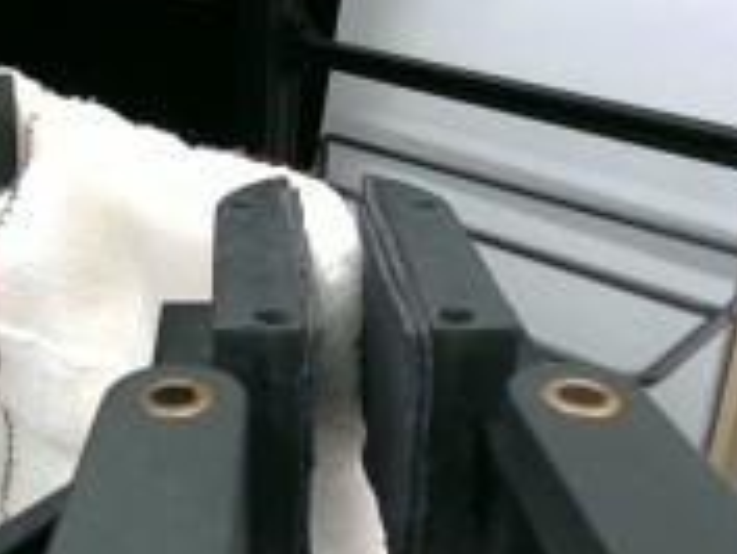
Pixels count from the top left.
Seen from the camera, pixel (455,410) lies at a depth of 7.3 centimeters.
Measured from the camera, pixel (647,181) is 145.7 centimeters away.
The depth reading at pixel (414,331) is 7.1 centimeters.
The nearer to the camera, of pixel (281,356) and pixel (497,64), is pixel (281,356).
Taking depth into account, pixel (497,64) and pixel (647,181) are 30.4 centimeters apart.
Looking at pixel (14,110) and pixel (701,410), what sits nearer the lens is pixel (14,110).
